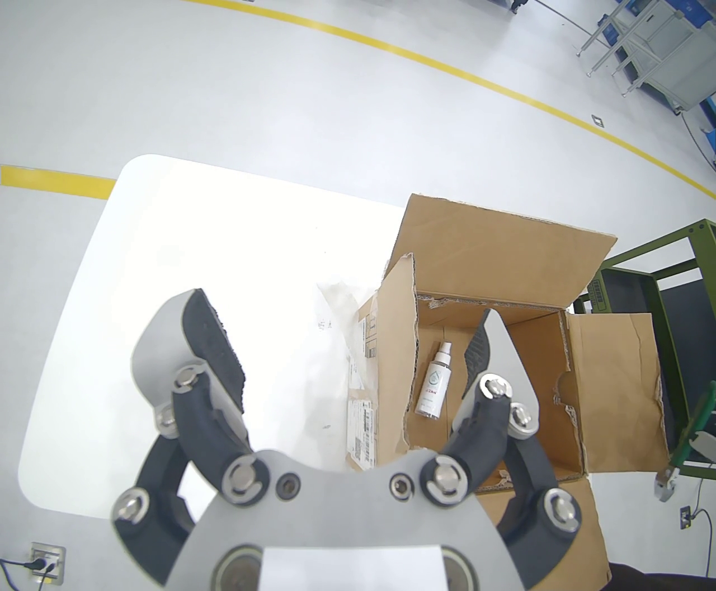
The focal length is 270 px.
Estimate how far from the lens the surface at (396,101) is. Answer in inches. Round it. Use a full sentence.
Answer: Seen from the camera, the surface at (396,101) lies at a depth of 62 inches.
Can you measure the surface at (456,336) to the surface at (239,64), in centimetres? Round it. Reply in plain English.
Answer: Straight-line distance, the surface at (456,336) to the surface at (239,64): 179 centimetres.
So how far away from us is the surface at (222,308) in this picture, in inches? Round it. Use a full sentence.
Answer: The distance from the camera to the surface at (222,308) is 17 inches.
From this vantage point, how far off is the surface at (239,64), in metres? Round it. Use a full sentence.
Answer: The distance from the camera to the surface at (239,64) is 1.38 metres.
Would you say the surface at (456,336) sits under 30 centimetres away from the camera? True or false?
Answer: False
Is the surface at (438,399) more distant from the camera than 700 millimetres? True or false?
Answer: False
